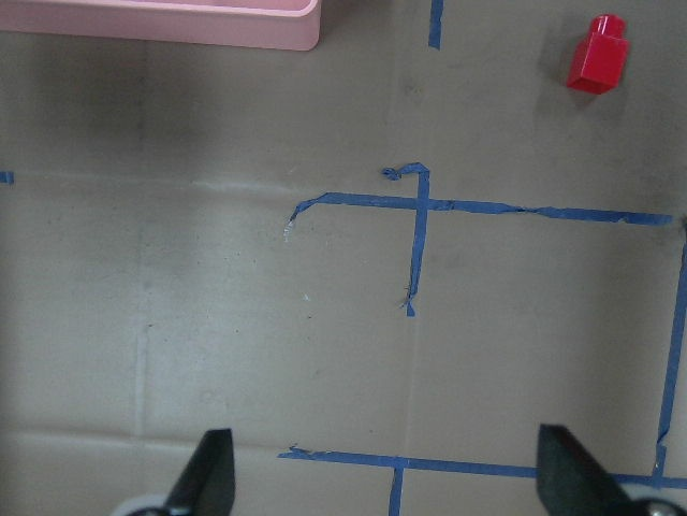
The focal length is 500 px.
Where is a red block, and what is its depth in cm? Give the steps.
Location: (599, 58)
Edge pixels: (578, 46), (625, 61)
Size in the image = √((625 - 578)² + (61 - 46)²) = 49 px
Physical size ≈ 3.8 cm
Distance = focal length · physical size / size in the image = 500 · 3.8 / 49 = 38.8 cm
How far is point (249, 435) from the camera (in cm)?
46.2
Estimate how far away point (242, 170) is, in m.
0.441
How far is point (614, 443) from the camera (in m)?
0.454
